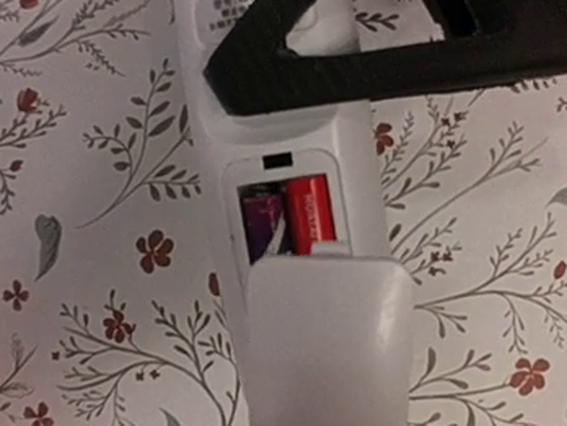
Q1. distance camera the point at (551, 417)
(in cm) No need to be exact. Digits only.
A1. 22

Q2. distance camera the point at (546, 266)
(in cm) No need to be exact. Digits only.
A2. 22

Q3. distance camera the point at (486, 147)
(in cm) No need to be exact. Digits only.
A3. 23

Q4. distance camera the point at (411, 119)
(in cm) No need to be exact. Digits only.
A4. 23

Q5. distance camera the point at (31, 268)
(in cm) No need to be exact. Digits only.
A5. 23

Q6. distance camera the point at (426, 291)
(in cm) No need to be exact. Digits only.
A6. 22

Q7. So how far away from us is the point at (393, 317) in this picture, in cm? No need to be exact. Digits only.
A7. 9

